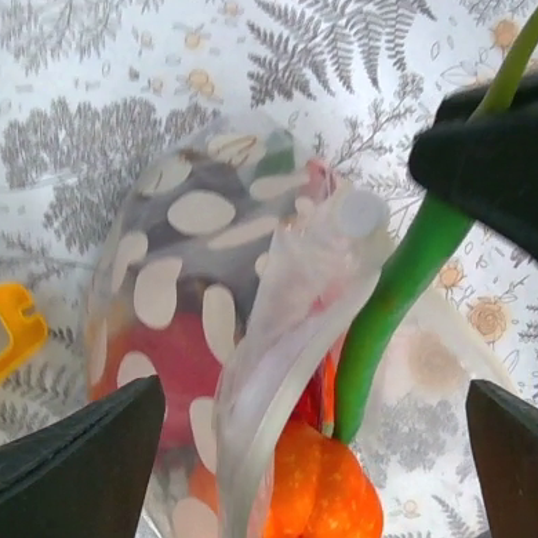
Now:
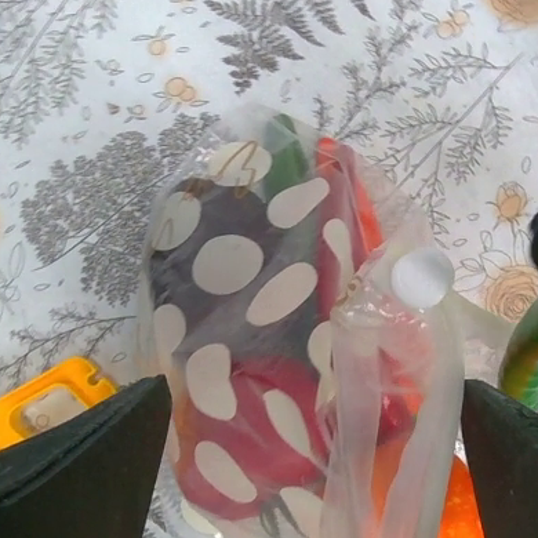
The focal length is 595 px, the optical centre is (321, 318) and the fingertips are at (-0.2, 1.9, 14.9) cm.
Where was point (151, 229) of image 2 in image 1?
[136, 183]
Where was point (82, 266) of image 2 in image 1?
[49, 202]
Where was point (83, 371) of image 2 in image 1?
[16, 302]
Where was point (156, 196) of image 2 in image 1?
[148, 163]
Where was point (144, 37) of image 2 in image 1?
[183, 28]
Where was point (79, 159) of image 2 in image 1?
[83, 104]
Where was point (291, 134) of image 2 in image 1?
[289, 142]
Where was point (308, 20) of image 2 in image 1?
[328, 72]
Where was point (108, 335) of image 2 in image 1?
[53, 277]
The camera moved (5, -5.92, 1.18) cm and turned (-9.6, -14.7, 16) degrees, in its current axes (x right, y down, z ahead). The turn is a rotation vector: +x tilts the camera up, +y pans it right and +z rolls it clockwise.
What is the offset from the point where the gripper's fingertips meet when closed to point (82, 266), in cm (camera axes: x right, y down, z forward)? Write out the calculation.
Match in image 1: (49, 202)
Lens distortion: small
Corrected for the turn = (49, 202) rotated by (9.6, 14.7, -16) degrees = (177, 166)
Disparity in y = 166 - 266 = -100 px
Pixels from centre = 166 - 318 = -152 px
Depth = (focal length * move down - pixels from centre * move ahead) / disparity = (595 * (-5.92) - (-152) * 1.18) / (-100) = (-3522.4 - (-179.36)) / (-100) = -3343.04 / (-100) = 33.4 cm
Right of the camera = (x - centre x) * depth / focal length = (82 - 321) * 33.4 / 595 = -13.4 cm
Down from the camera = (y - centre y) * depth / focal length = (266 - 318) * 33.4 / 595 = -2.9 cm
From the fingertips = (right, down, depth) - fingertips = (-13.4, -2.9, 33.4) - (-0.2, 1.9, 14.9) = (-13.2, -4.8, 18.5) cm
Would the fingertips close on that exact spot? no
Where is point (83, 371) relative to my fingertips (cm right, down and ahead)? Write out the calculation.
Match in image 1: (16, 302)
Lens distortion: small
Corrected for the turn = (16, 302) rotated by (9.6, 14.7, -16) degrees = (180, 266)
Disparity in y = 266 - 371 = -105 px
Pixels from centre = 266 - 318 = -52 px
Depth = (focal length * move down - pixels from centre * move ahead) / disparity = (595 * (-5.92) - (-52) * 1.18) / (-105) = (-3522.4 - (-61.36)) / (-105) = -3461.04 / (-105) = 33.0 cm
Right of the camera = (x - centre x) * depth / focal length = (83 - 321) * 33.0 / 595 = -13.2 cm
Down from the camera = (y - centre y) * depth / focal length = (371 - 318) * 33.0 / 595 = 2.9 cm
From the fingertips = (right, down, depth) - fingertips = (-13.2, 2.9, 33.0) - (-0.2, 1.9, 14.9) = (-13.0, 1.0, 18.1) cm
Would the fingertips close on that exact spot? no
